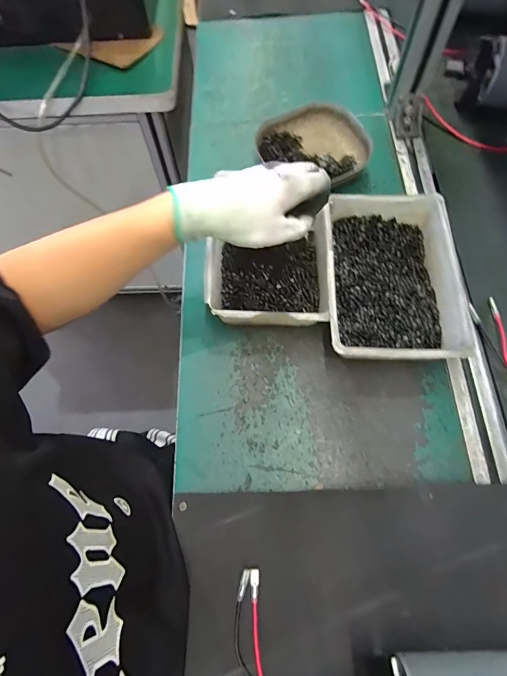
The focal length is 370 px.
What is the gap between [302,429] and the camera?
0.398m

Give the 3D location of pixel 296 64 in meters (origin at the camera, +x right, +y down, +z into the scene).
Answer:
(0.073, -0.457, 0.627)

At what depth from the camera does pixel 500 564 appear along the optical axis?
0.338 m

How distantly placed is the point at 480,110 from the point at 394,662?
0.674m

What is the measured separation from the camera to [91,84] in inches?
23.14

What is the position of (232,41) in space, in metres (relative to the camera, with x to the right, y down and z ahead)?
(-0.036, -0.510, 0.644)

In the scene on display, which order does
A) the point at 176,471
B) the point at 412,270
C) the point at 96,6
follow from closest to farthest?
the point at 176,471 < the point at 412,270 < the point at 96,6

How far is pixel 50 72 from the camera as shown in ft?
1.941

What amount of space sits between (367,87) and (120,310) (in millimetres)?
936

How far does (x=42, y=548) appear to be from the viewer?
0.713 feet

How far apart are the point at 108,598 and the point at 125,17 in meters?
0.800

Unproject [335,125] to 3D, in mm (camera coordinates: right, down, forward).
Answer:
(119, -306, 540)

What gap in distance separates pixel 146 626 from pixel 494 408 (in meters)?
0.383

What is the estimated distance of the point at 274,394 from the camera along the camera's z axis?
413 millimetres

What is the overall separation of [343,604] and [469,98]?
66.3 centimetres

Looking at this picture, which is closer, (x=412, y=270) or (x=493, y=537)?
(x=493, y=537)

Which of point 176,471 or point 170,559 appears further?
point 176,471

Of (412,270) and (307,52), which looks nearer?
(412,270)

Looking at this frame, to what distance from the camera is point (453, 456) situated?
37.9 centimetres

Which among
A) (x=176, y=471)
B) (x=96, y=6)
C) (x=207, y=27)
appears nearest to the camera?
(x=176, y=471)

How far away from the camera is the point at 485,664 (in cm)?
28.3

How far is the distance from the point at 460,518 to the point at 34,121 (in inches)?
32.54

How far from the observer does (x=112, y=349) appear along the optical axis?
1237mm
